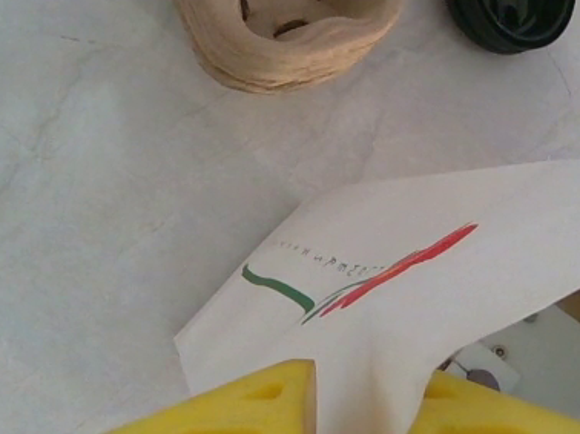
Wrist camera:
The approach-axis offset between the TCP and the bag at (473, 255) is 22mm.
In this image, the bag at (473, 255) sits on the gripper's right.
